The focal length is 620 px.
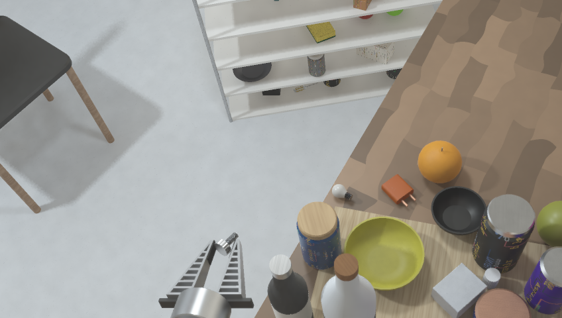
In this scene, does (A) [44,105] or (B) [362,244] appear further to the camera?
(A) [44,105]

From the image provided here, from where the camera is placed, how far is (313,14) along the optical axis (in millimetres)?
2069

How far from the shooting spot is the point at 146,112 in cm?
251.0

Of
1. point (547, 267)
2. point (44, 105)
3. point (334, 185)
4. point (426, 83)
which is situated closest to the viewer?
point (547, 267)

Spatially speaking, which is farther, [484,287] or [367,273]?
[367,273]

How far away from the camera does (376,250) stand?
1091 mm

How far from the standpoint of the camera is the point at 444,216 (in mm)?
1113

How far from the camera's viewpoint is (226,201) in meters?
2.239

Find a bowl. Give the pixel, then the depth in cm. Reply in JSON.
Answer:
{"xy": [458, 210], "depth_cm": 111.6}

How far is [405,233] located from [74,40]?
215.3cm

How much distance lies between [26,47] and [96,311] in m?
0.924

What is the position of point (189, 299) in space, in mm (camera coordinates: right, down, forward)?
(-114, 175, 775)

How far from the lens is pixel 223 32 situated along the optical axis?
207.2 centimetres

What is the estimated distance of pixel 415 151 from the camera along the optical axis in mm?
1201

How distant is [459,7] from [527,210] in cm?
61.5

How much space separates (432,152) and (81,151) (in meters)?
1.693

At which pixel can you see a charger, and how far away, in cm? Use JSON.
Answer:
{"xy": [397, 189], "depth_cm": 114.0}

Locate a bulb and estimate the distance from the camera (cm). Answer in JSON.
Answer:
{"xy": [340, 192], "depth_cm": 114.5}

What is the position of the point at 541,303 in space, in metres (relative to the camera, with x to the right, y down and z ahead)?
(0.407, 0.225, 0.972)

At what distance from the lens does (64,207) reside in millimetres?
2305

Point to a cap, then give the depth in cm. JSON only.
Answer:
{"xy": [491, 277], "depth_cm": 101.3}
